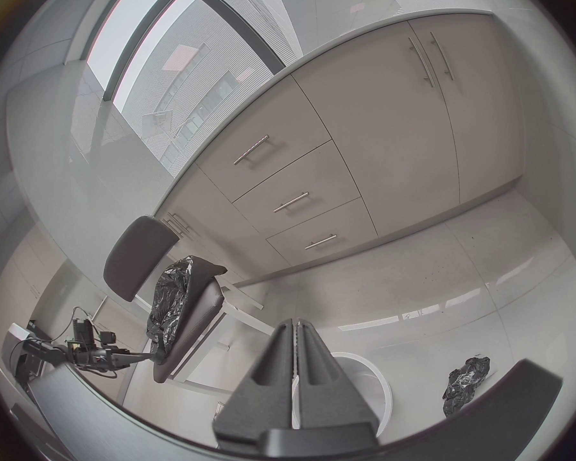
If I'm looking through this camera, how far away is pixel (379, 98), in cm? 34.2 centimeters
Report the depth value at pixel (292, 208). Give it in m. 0.628 meters
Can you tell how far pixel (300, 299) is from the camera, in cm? 81.7 centimeters
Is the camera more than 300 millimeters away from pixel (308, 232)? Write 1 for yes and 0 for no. 1
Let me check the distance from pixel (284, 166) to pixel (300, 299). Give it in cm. 63.8 centimeters
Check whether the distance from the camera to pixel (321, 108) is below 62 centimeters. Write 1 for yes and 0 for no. 1
